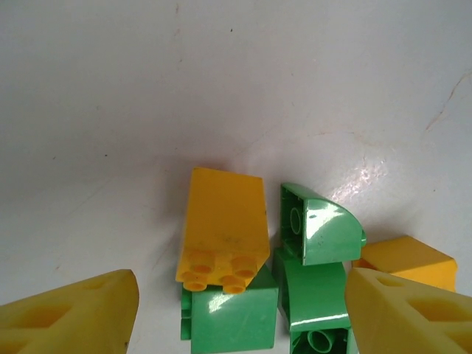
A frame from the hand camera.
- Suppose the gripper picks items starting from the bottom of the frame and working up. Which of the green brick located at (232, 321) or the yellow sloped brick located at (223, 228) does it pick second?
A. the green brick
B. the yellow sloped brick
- B
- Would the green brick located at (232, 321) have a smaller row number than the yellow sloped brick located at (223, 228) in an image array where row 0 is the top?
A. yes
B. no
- B
